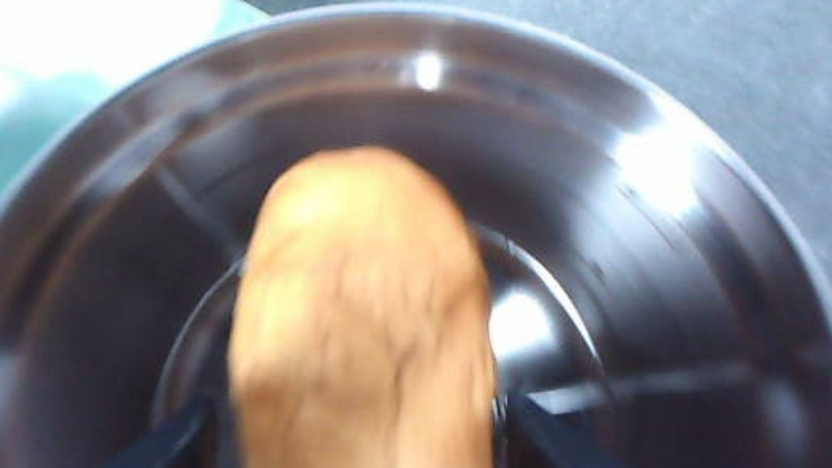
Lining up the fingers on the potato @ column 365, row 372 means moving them 0 millimeters right and 7 millimeters up.
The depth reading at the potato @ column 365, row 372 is 124 millimeters.
